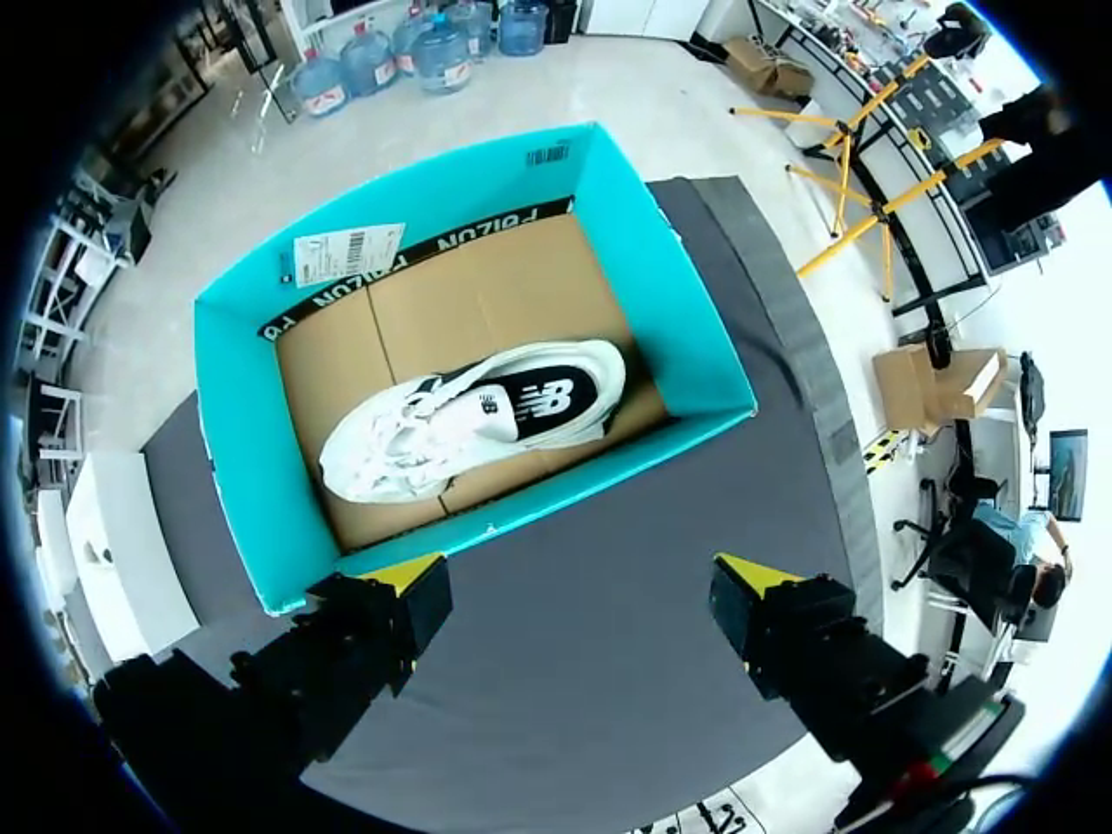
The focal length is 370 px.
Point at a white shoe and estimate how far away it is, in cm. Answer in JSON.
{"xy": [546, 395], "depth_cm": 31.9}
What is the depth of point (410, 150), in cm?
111.1
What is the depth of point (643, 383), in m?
0.38
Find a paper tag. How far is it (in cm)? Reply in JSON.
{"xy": [344, 252], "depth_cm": 26.1}
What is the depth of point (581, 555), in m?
0.37
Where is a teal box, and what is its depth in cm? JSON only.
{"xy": [449, 198], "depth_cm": 27.0}
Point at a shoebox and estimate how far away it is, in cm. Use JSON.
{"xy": [511, 242], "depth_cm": 36.8}
